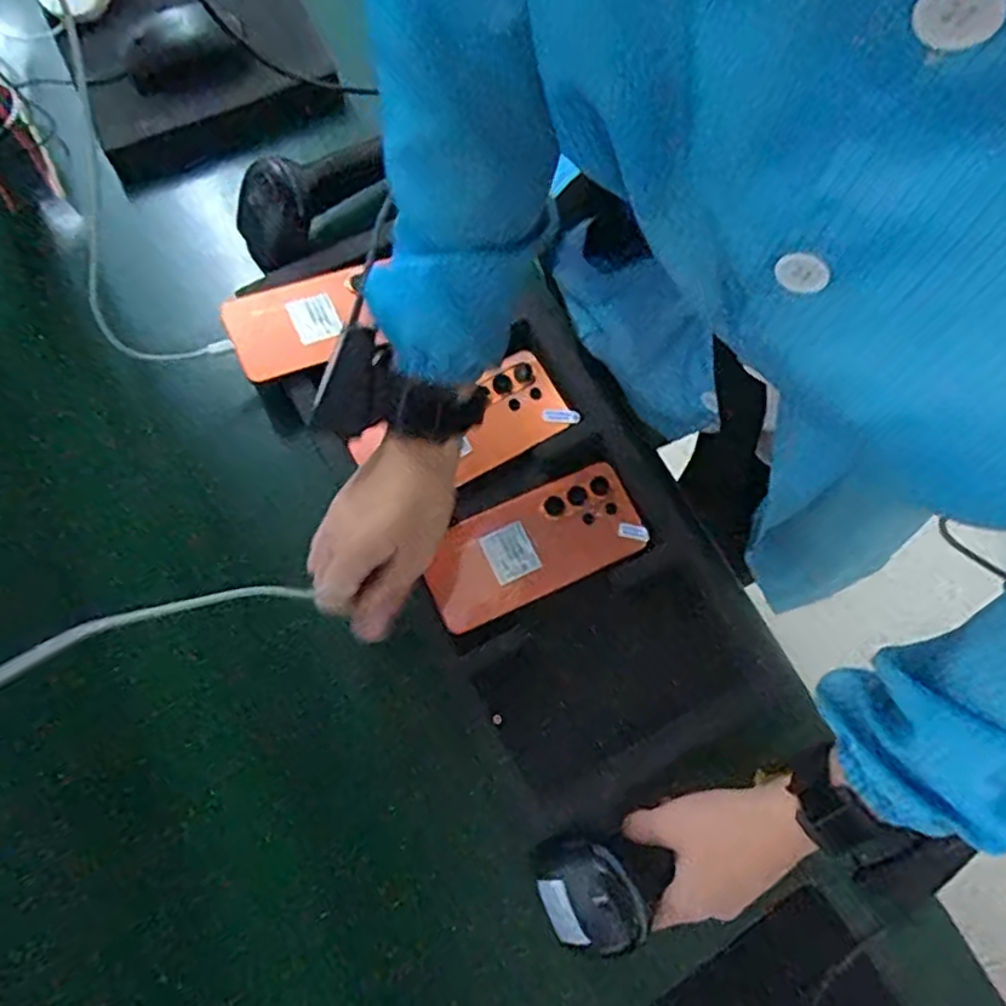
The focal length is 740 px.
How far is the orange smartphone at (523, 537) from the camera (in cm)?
57.1
